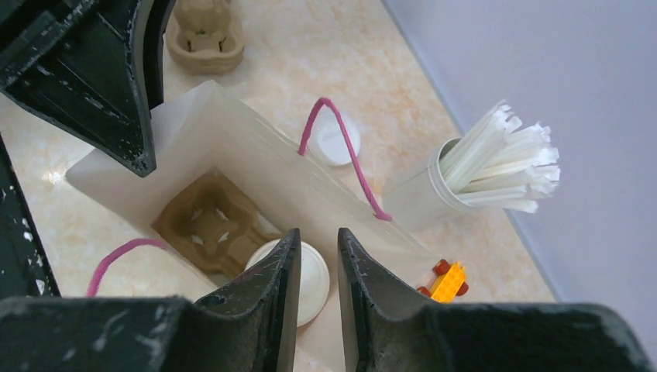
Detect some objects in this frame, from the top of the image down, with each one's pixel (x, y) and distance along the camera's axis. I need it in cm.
white round lid: [328, 141], 54.4 cm
white cup: [418, 197], 49.1 cm
white round lid: [314, 284], 34.1 cm

